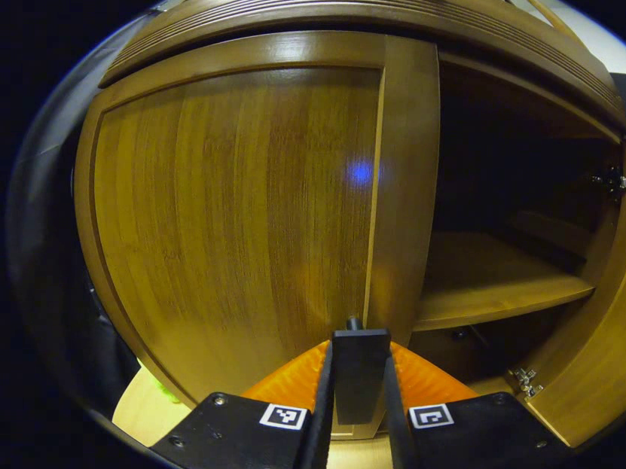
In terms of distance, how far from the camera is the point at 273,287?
150mm

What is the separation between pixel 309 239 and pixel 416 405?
0.110 meters

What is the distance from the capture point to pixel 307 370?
105 millimetres

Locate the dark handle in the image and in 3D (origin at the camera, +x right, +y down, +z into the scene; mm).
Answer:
(360, 370), at (23, 87, 114)

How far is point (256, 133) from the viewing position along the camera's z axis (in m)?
0.120

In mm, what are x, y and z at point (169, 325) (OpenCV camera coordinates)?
(-135, 90, 177)

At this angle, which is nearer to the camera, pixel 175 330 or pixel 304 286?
pixel 304 286

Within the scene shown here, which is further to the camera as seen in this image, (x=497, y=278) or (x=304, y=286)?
(x=497, y=278)

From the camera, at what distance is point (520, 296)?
0.518ft

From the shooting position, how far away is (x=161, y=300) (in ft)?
0.559

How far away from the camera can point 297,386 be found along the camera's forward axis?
9.0 cm

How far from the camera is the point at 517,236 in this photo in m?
0.312

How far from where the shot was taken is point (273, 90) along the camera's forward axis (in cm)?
11.0

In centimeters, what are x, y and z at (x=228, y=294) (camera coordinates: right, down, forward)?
(-6.0, 4.6, 15.7)

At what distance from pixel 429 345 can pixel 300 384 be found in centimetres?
47.9

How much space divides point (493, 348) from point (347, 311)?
1.534 feet

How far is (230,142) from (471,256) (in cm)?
31.5

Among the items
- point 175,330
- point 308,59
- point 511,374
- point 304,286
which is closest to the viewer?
point 308,59
